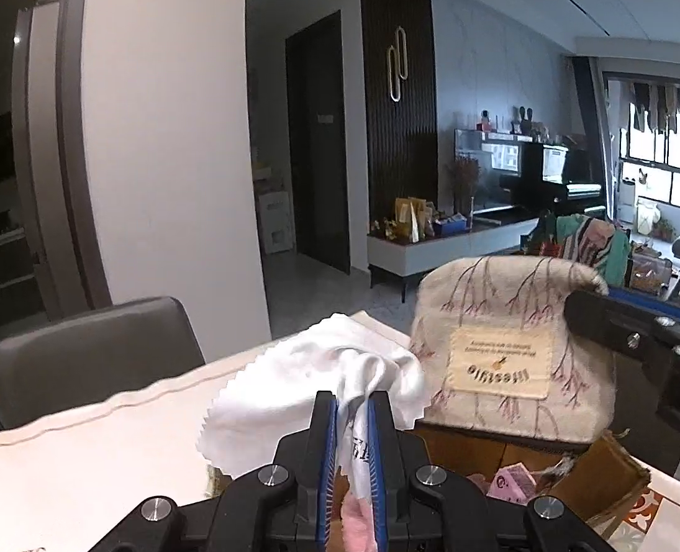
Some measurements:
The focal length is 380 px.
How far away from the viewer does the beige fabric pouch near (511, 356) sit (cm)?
13.7
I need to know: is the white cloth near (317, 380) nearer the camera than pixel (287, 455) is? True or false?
False
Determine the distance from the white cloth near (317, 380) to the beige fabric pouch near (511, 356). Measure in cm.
7.6
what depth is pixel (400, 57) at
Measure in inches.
91.2
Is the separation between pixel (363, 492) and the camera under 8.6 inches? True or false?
True
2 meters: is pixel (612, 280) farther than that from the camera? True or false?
False
